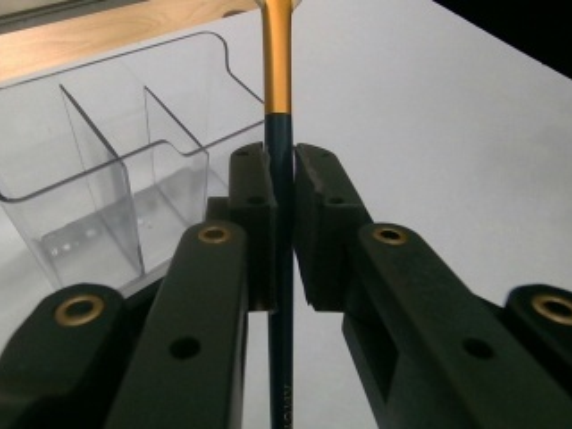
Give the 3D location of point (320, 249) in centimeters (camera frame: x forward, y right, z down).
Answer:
(8.8, 0.8, 0.8)

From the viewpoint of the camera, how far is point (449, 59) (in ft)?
1.476

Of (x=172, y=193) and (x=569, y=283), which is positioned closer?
(x=172, y=193)

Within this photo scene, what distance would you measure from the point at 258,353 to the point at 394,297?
16.4 cm

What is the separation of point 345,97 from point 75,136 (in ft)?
0.838

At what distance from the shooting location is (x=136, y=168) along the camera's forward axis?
15.1 centimetres

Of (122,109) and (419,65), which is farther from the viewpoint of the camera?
(419,65)

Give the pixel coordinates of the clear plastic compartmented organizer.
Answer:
(93,179)

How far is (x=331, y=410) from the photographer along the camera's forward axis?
20.3cm

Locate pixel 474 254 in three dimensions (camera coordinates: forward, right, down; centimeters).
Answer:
(28.5, 13.3, 2.9)

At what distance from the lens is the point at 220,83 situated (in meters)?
0.218

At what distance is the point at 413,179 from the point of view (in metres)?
0.319

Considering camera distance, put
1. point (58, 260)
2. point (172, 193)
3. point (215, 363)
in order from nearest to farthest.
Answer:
point (215, 363)
point (58, 260)
point (172, 193)

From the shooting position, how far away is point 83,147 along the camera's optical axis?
181mm

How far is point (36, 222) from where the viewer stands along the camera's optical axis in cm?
13.4

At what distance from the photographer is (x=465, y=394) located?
49mm

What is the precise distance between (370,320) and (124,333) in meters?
0.048

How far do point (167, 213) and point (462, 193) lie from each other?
23.9 cm
